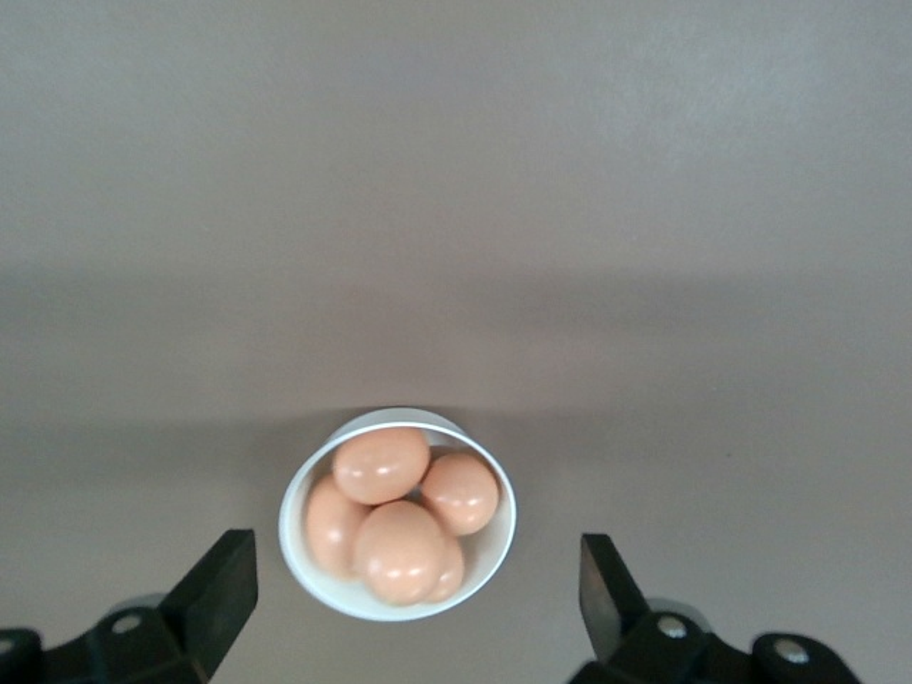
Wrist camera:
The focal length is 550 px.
Prompt: How far across, left or right, is the bowl at <295, 532> from the jaws? No need to be exact.
Response: 72 millimetres left.

Prompt: Moving forward 200 millimetres along where it's aimed, does the hand stay short of the bowl at <295, 532>? Reply YES or NO.
Response: NO.

